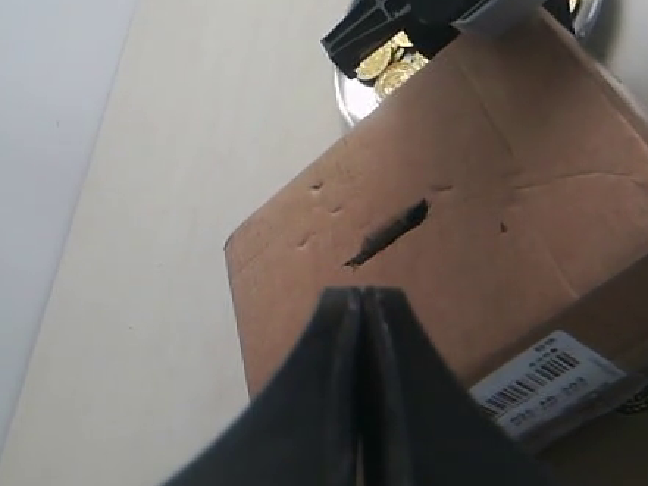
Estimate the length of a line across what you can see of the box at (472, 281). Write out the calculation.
True size ~ 15.5 cm
Edges: (346, 135), (589, 416)
Size in the image = sqrt((589 - 346)**2 + (416 - 135)**2) = 371 px
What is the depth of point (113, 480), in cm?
51.4
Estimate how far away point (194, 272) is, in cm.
54.9
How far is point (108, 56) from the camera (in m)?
0.777
